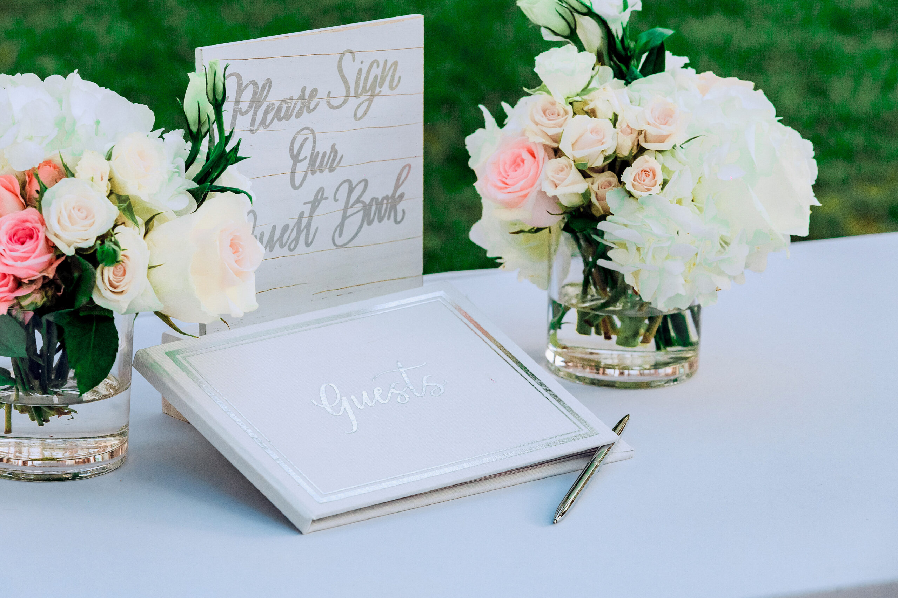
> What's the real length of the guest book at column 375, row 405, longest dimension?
29.0 cm
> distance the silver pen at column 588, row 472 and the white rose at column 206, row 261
24.6 cm
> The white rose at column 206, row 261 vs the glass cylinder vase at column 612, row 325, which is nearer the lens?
the white rose
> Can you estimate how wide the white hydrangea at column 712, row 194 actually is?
14.7 cm
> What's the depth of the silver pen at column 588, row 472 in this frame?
83.7 cm
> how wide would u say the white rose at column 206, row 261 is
7.3 cm
